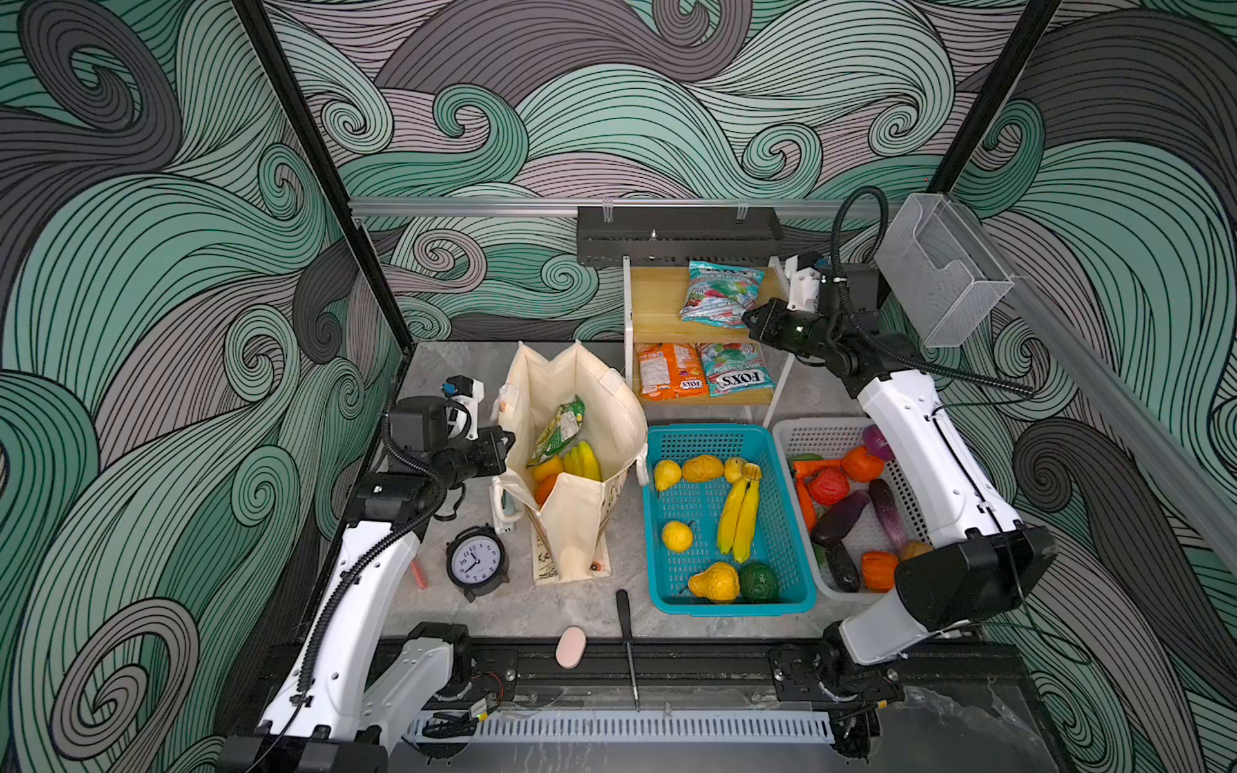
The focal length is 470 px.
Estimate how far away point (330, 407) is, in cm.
95.5
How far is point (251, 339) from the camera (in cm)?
74.2
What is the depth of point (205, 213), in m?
0.653
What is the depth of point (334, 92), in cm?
81.3
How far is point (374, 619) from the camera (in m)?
0.444
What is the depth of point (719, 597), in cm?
78.1
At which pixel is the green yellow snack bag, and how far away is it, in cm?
(564, 425), 93.8 cm
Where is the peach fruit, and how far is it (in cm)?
(554, 466), 93.7 cm
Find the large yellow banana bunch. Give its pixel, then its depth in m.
(582, 460), 0.925 m
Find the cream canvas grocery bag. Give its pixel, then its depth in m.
(573, 429), 0.953 m
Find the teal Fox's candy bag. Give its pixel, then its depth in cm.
(728, 368), 93.2 cm
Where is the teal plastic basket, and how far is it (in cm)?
(724, 535), 86.5 cm
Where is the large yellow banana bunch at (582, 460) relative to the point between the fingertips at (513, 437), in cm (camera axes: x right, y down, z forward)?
10.2, 6.6, 16.8
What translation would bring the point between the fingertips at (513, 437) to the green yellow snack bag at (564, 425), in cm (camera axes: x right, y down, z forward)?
6.6, -0.3, 18.1
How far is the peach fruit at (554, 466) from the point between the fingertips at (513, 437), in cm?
20.2
